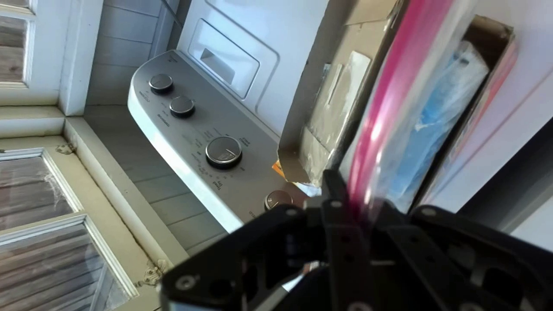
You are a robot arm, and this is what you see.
<question>Is the distance from the camera to the point at [211, 216] greater than the distance to the point at [528, 211]?</question>
<answer>yes</answer>
<question>Does the point at [261, 212] appear deeper in the image than the point at [106, 60]?</question>
<answer>no</answer>
<question>need distance the point at [106, 60] to the point at [290, 186]
(Unit: cm)</question>
<answer>Somewhere around 68.2 centimeters.</answer>
<question>If I'm looking through this camera, how far away is the point at [290, 186]? (Unit: cm)</question>
<answer>The depth is 59.7 centimeters.</answer>
<question>Looking at this photo, what's the depth of the point at [324, 136]? (Unit: cm)</question>
<answer>That's 40.0 centimeters.</answer>
<question>Is the point at [521, 141] less than 20 centimeters away from where the picture was taken?</question>
<answer>no</answer>
<question>need distance the point at [324, 136] to the point at [261, 212]
(Unit: cm)</question>
<answer>My estimate is 22.3 centimeters.</answer>
